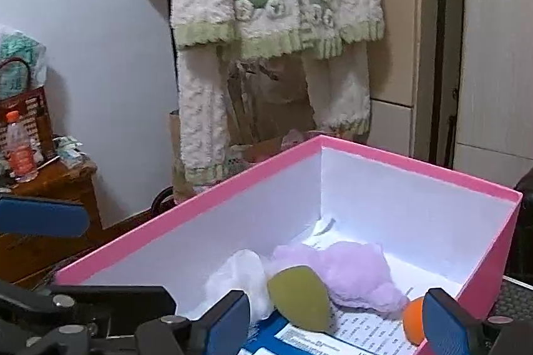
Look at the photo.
Query: Of the green sponge or the orange ball, which would a left-moving sweep hit last?
A: the green sponge
B: the orange ball
Result: A
Query: Suppose the camera were aimed squarely at the orange ball. Which way, right or left, should it pan to center the green sponge?
A: left
B: right
Result: A
